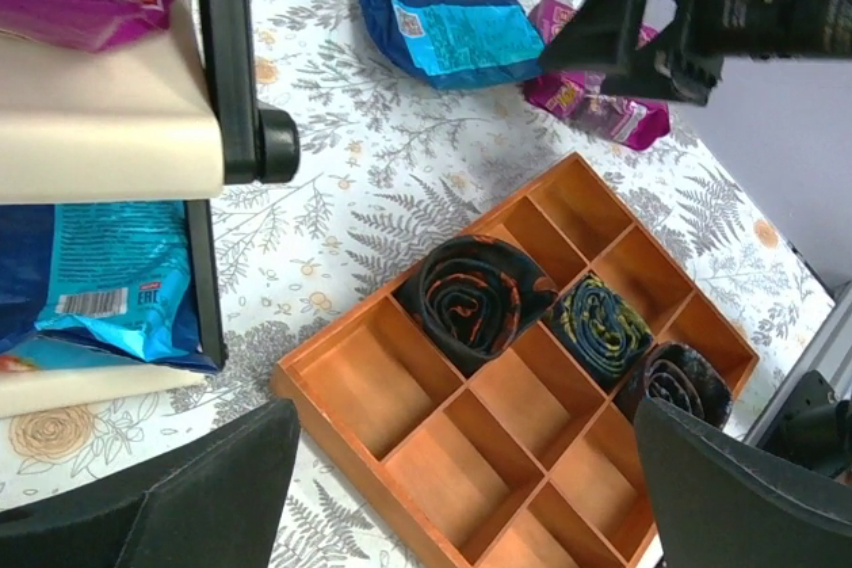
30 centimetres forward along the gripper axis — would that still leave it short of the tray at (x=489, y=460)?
no
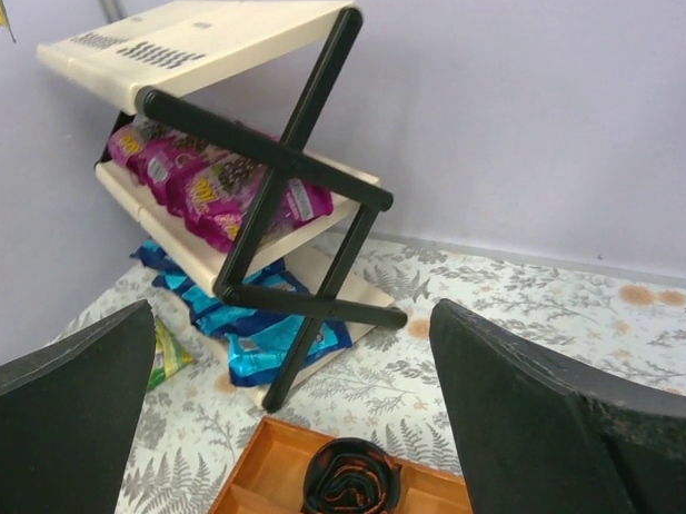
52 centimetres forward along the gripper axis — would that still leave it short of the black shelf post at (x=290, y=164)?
no
